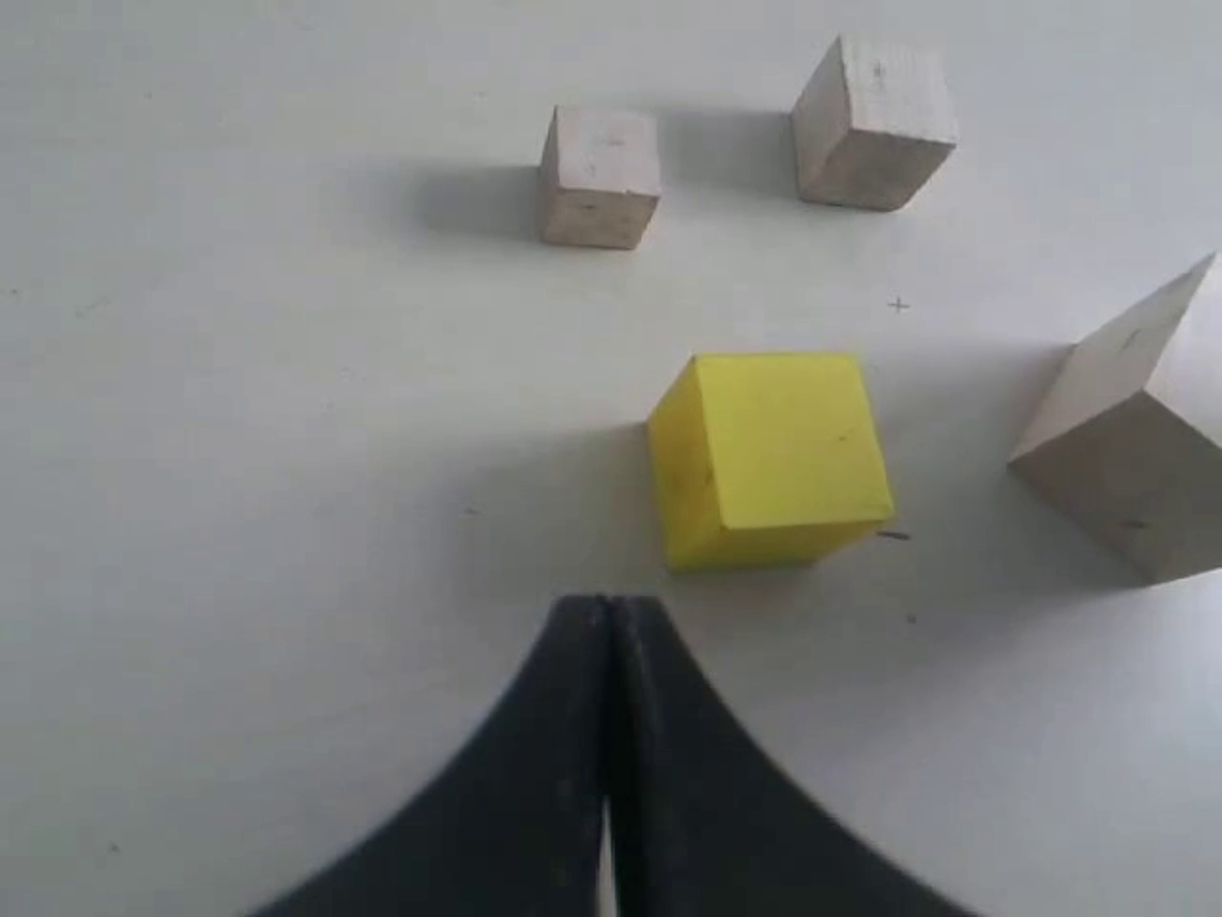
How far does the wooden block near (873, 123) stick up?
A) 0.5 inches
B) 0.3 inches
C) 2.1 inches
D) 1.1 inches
C
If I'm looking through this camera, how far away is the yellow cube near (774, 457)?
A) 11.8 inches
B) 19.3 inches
A
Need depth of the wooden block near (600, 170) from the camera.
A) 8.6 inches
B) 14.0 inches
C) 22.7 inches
B
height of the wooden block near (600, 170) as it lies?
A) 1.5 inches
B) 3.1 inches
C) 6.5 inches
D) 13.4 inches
A
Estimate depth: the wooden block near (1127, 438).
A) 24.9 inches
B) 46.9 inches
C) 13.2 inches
C
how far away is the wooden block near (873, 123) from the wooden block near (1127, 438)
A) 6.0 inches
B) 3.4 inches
A
